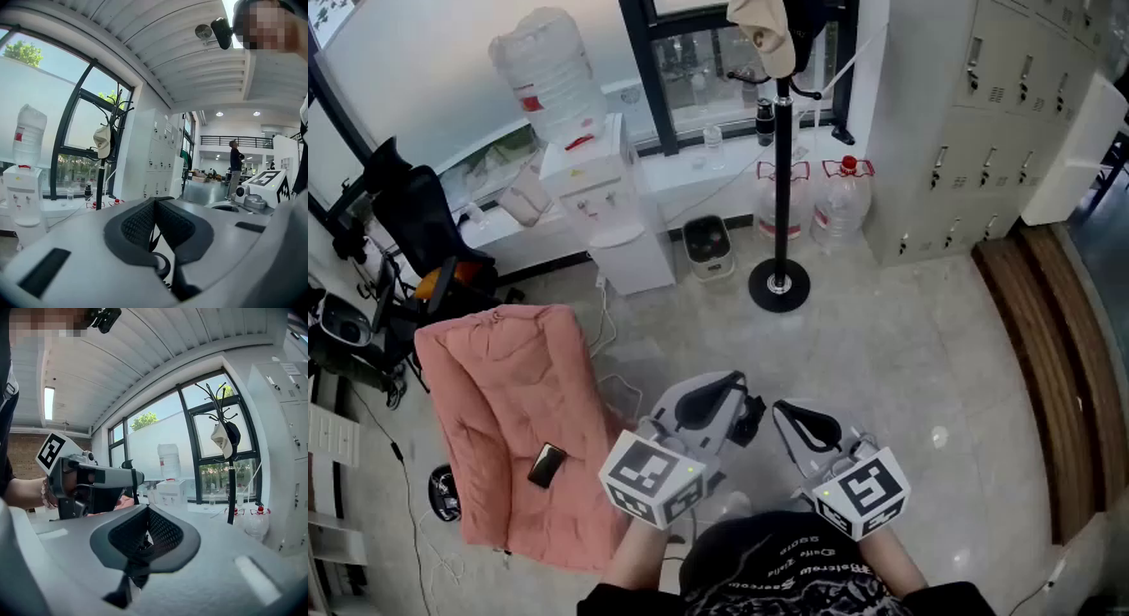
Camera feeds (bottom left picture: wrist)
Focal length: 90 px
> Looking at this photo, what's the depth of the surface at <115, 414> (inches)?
That's 86.4 inches.
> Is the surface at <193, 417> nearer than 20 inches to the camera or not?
No.
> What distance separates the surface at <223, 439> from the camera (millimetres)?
Maybe 557 millimetres.
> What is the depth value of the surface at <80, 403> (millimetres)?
About 1691 millimetres.
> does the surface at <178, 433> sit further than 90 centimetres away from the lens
Yes.
